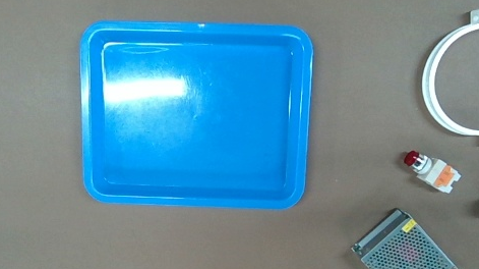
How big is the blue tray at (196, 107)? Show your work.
Actual span ≈ 33.4 cm
Edge pixels: (83, 111), (308, 118)
Apparent span = √((308 - 83)² + (118 - 111)²) = 225 px
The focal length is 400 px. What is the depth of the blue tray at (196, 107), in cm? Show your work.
Distance from the camera = focal length · actual span / apparent span = 400 · 33.4 / 225 = 59.4 cm
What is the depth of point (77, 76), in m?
0.599
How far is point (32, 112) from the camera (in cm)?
60.9
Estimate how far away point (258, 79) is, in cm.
59.5
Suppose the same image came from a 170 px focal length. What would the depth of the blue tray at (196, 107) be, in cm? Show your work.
Distance from the camera = focal length · actual span / apparent span = 170 · 33.4 / 225 = 25.2 cm
